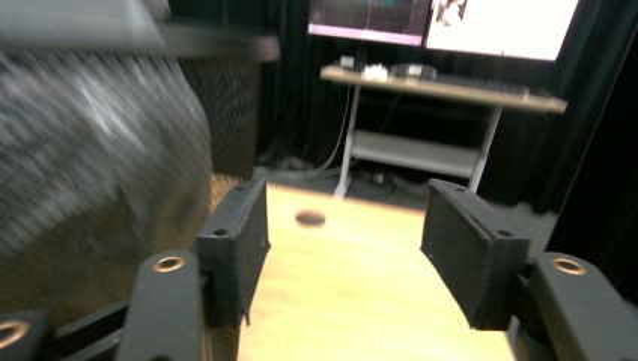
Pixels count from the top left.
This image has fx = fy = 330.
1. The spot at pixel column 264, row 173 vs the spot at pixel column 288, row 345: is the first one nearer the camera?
no
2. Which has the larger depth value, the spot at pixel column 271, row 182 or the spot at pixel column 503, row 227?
the spot at pixel column 271, row 182
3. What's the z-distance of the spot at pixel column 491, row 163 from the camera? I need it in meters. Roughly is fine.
around 2.0 m
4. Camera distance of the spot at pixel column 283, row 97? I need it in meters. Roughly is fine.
around 2.2 m
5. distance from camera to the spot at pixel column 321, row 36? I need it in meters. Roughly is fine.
around 2.0 m
